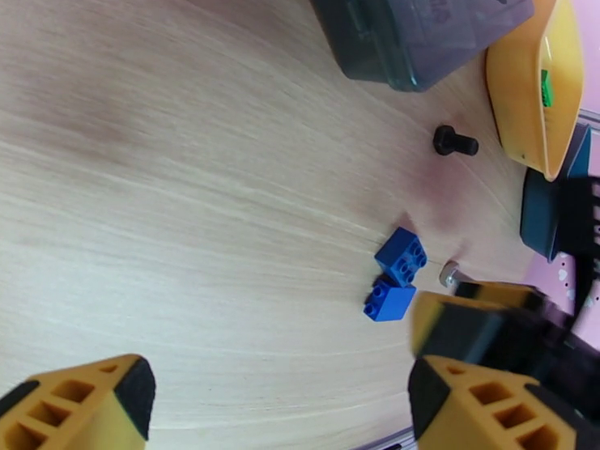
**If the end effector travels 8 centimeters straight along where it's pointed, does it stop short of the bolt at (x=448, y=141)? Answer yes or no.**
yes

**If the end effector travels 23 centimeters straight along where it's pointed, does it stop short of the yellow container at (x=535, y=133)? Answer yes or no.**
no

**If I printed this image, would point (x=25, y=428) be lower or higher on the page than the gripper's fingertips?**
lower

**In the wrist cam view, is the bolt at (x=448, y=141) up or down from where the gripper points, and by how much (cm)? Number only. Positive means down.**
-2.5

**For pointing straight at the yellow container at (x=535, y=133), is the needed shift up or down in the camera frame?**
up

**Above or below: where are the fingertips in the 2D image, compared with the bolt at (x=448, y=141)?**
below

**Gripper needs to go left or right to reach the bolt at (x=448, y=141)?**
right

